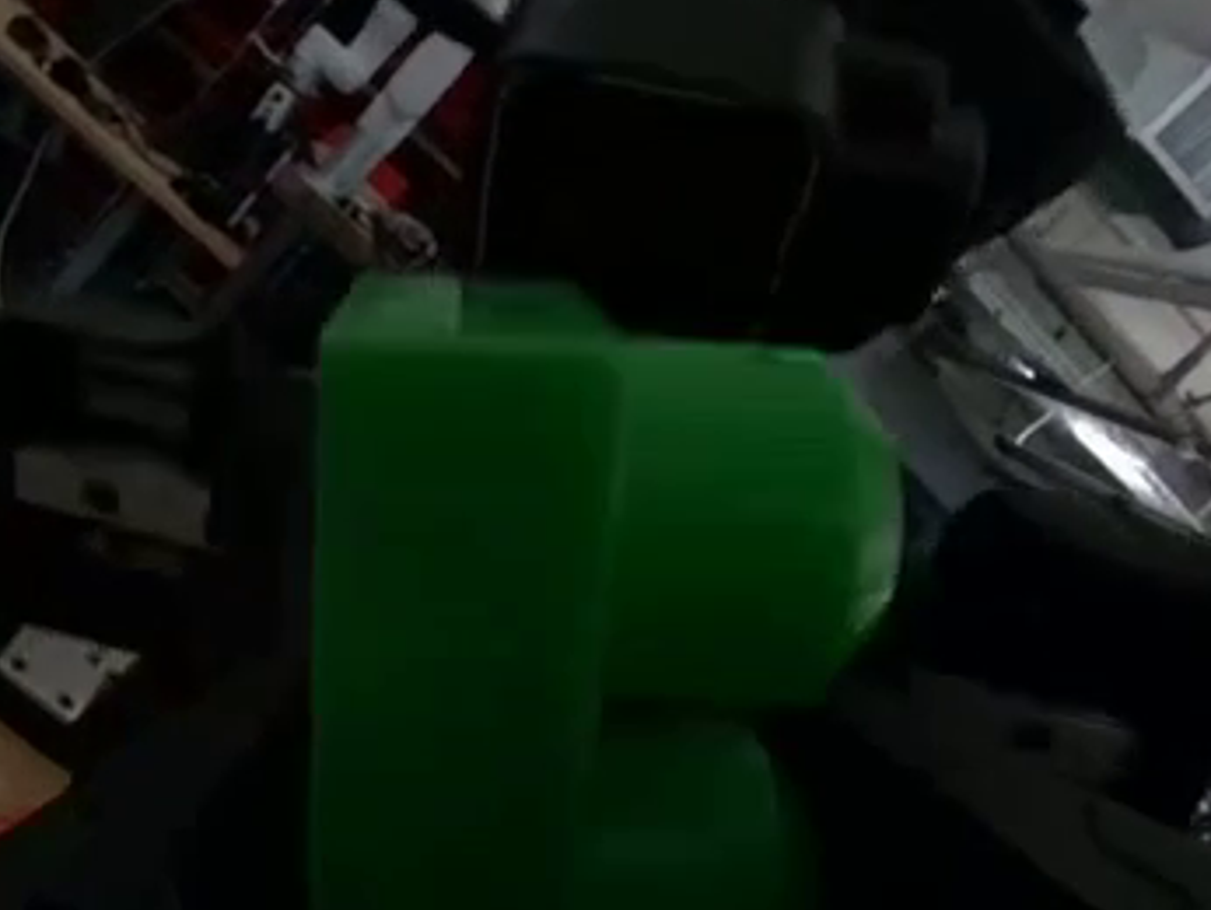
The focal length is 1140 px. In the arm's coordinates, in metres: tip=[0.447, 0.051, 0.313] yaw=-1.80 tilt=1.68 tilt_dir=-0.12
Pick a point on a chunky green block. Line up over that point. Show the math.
Chunky green block: pixel (610, 502)
Going straight down, the gripper lands: below the picture
Offset right in the picture ≈ -0.018 m
Offset up in the picture ≈ -0.032 m, after correcting for the viewing angle (in raw pixels, the point is above the landing spot)
Picture right, in the arm's axes = (cos(yaw), sin(yaw)) = (cos(-1.80), sin(-1.80)) = (-0.227, -0.974)
Picture up, in the arm's axes = (-sin(yaw), cos(yaw)) = (0.974, -0.227)
Move = offset right × picture right + offset up × picture up = -0.018 × (-0.227, -0.974) + (-0.032) × (0.974, -0.227) = (-0.027, 0.025) m
New position = tip + move = (0.447, 0.051) + (-0.027, 0.025) = (0.420, 0.076) m
Length of the move = √((-0.027)² + 0.025²) = 0.037 m
Already lined up (within 0.02 m)? 0.037 ≥ 0.02, so no
